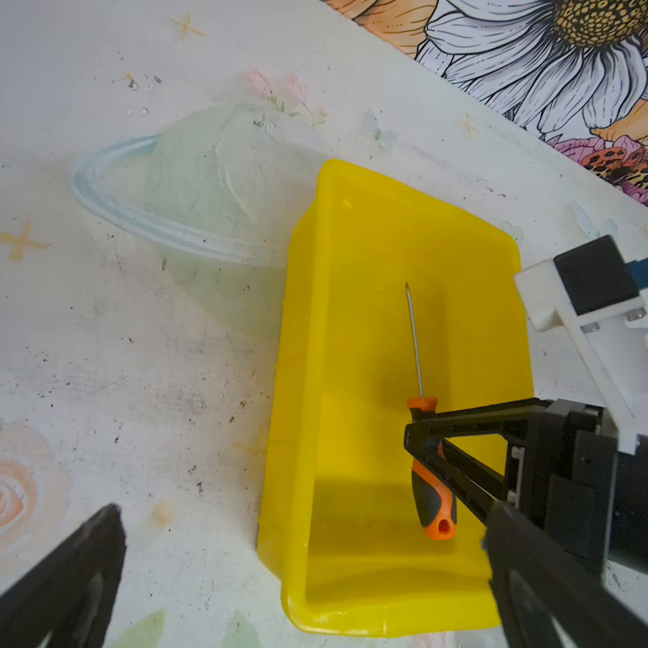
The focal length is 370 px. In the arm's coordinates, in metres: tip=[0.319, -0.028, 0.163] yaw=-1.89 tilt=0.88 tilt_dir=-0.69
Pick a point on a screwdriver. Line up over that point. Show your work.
Screwdriver: at (421, 407)
Spot straight below the gripper: (205, 489)
Offset right in the image ≈ 0.127 m
Offset up in the image ≈ 0.045 m
Image right, in the arm's axes = (cos(yaw), sin(yaw)) = (cos(-1.89), sin(-1.89)) = (-0.314, -0.949)
Image up, in the arm's axes = (-sin(yaw), cos(yaw)) = (0.949, -0.314)
Move = offset right × image right + offset up × image up = 0.127 × (-0.314, -0.949) + 0.045 × (0.949, -0.314) = (0.003, -0.135) m
Target = tip + move = (0.319, -0.028) + (0.003, -0.135) = (0.322, -0.163) m
Length of the move = √(0.003² + (-0.135)²) = 0.135 m
Lined up before moving (within 0.02 m)? 0.135 ≥ 0.02, so no
